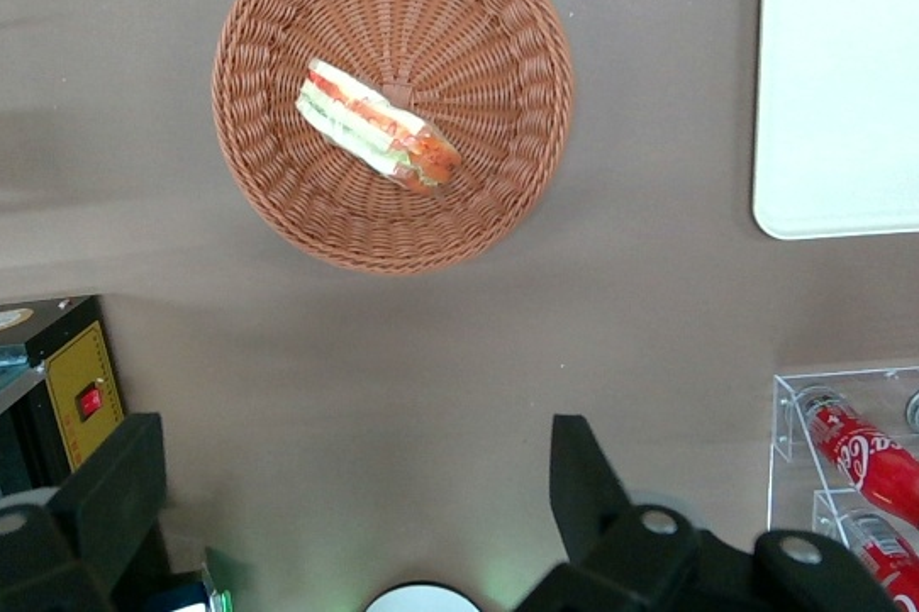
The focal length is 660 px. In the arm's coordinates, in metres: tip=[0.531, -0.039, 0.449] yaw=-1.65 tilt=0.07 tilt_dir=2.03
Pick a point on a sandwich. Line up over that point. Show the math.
Sandwich: pixel (373, 124)
Where the gripper would land: (424, 173)
Offset right in the image ~ -0.033 m
Offset up in the image ~ 0.052 m
Image right, in the arm's axes = (cos(yaw), sin(yaw)) = (cos(-1.65), sin(-1.65)) = (-0.079, -0.997)
Image up, in the arm's axes = (-sin(yaw), cos(yaw)) = (0.997, -0.079)
Move = offset right * image right + offset up * image up = -0.033 * (-0.079, -0.997) + 0.052 * (0.997, -0.079) = (0.054, 0.029) m
New position = tip + move = (0.531, -0.039) + (0.054, 0.029) = (0.585, -0.010) m
Length of the move = sqrt(0.054**2 + 0.029**2) = 0.061 m
Lined up already (within 0.02 m)? 0.061 >= 0.02, so no
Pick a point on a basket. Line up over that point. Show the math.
Basket: pixel (289, 189)
Where the gripper would land: (424, 173)
Offset right in the image ~ -0.119 m
Offset up in the image ~ -0.010 m
Image right, in the arm's axes = (cos(yaw), sin(yaw)) = (cos(-1.65), sin(-1.65)) = (-0.079, -0.997)
Image up, in the arm's axes = (-sin(yaw), cos(yaw)) = (0.997, -0.079)
Move = offset right * image right + offset up * image up = -0.119 * (-0.079, -0.997) + (-0.010) * (0.997, -0.079) = (-0.001, 0.119) m
New position = tip + move = (0.531, -0.039) + (-0.001, 0.119) = (0.530, 0.080) m
Length of the move = sqrt((-0.001)**2 + 0.119**2) = 0.119 m
Lined up already (within 0.02 m)? 0.119 >= 0.02, so no
